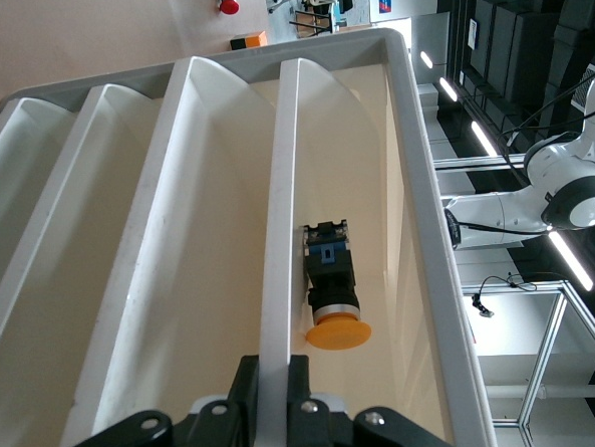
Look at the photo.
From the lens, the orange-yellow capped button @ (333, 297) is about 8.7 in away.
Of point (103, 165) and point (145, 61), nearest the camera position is point (103, 165).
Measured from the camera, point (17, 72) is 11.8 in away.
